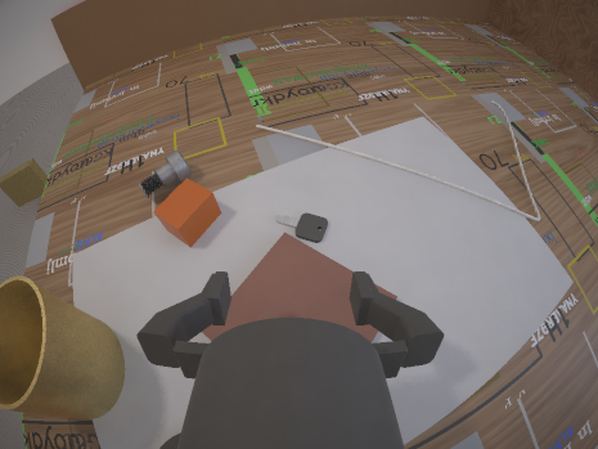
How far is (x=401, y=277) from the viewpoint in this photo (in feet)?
0.69

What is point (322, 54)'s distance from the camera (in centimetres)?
42.2

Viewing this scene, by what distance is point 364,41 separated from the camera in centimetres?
45.6

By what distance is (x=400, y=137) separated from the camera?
0.971ft

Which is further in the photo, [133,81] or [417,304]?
[133,81]

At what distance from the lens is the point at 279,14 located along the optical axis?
1.656ft

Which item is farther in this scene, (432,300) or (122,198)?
(122,198)

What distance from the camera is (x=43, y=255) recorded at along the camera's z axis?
23.0cm

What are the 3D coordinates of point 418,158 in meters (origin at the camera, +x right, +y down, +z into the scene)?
(0.124, -0.067, 0.277)

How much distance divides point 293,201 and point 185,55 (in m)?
0.43

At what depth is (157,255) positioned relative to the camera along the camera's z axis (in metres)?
0.23

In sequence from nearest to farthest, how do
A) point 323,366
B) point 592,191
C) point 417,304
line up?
point 323,366
point 417,304
point 592,191

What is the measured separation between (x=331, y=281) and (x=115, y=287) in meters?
0.18

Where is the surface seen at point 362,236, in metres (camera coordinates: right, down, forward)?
(0.051, 0.009, 0.230)

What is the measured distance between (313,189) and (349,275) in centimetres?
9.0

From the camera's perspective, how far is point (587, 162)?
0.28m

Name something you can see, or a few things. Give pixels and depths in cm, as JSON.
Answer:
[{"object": "mug", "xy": [66, 362], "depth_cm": 11.5}, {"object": "block", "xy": [188, 211], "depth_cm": 21.5}, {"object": "key", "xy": [306, 227], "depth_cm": 23.3}, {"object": "bolt", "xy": [167, 173], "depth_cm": 25.2}]

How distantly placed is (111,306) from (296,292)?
157 millimetres
